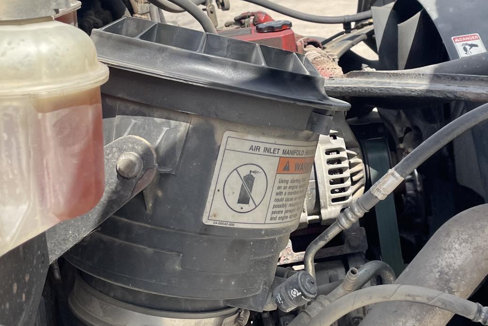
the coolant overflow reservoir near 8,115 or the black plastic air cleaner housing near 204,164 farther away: the black plastic air cleaner housing
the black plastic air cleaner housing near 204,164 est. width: 0.38 metres
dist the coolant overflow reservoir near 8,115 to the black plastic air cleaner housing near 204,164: 0.33 metres
